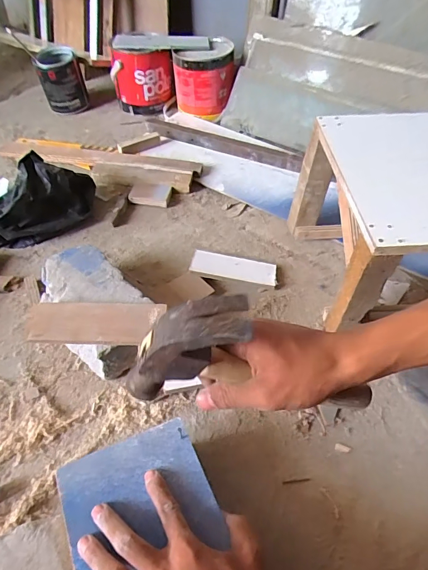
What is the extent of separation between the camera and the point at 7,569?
34.9cm

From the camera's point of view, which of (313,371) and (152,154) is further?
(152,154)

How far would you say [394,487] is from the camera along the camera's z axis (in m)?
0.465

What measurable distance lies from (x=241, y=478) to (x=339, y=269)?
0.396 meters

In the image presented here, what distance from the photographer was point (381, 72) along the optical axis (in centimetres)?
83.5

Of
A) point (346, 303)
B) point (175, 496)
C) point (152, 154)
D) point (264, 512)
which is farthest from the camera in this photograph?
point (152, 154)

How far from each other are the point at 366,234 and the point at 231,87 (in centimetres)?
65.4

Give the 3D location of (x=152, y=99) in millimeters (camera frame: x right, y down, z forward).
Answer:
(-154, -470, 992)

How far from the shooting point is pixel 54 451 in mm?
482

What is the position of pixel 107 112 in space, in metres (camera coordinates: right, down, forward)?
(-0.280, -0.454, 1.032)

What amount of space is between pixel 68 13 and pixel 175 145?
0.540m

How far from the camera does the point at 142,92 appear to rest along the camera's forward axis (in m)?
0.962

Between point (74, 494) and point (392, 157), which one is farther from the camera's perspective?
point (392, 157)

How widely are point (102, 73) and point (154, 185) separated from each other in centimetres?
54.9

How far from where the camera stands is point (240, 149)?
0.880 m

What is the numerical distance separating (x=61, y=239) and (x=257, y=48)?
63.0 cm

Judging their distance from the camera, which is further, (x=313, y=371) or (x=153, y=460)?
(x=153, y=460)

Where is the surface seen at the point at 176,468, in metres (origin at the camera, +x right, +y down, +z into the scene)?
(-0.039, 0.190, 0.404)

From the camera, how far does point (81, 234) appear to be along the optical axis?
28.97 inches

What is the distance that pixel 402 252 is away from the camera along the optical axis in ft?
1.441

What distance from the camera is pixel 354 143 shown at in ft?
1.880

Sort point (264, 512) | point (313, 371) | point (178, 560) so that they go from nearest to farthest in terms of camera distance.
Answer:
1. point (313, 371)
2. point (178, 560)
3. point (264, 512)

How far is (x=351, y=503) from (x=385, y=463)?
2.70 inches
